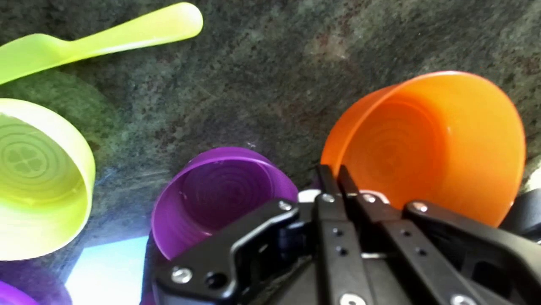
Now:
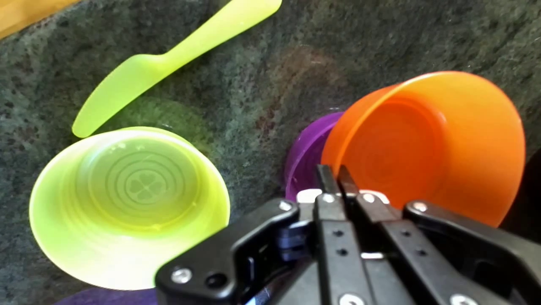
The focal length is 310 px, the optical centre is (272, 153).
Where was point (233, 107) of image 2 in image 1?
[135, 112]
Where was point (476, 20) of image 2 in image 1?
hidden
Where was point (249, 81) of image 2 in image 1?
[156, 92]
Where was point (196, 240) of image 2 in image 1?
[60, 226]
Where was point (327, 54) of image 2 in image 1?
[241, 90]
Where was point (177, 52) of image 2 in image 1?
[84, 44]
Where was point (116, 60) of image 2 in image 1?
[19, 32]
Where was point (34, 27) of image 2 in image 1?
out of view
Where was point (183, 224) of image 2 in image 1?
[57, 206]
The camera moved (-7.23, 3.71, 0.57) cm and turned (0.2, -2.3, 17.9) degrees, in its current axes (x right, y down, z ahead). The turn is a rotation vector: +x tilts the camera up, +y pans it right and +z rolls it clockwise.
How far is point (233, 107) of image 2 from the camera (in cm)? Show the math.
In image 1: (135, 112)
Lens distortion: small
Corrected for the turn = (135, 112) rotated by (-0.2, 2.3, -17.9) degrees = (144, 155)
Parallax in x = 144 - 233 = -89 px
Pixels from centre = 144 - 272 = -128 px
Depth = (focal length * move right - pixels from centre * move ahead) / parallax = (310 * (-7.23) - (-128) * 0.57) / (-89) = (-2241.3 - (-72.96)) / (-89) = -2168.34 / (-89) = 24.4 cm
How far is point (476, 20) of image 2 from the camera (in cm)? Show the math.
In image 1: hidden, so can't triangulate
Depth ≈ 26.6 cm
